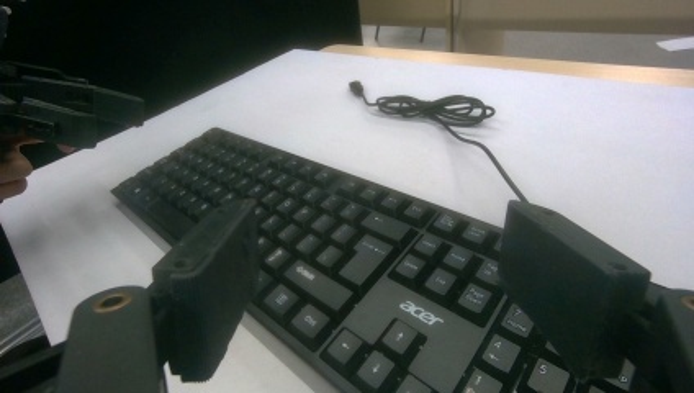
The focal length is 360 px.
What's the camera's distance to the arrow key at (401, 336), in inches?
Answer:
6.8 in
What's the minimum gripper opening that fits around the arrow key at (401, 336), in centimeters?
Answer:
1.2 cm
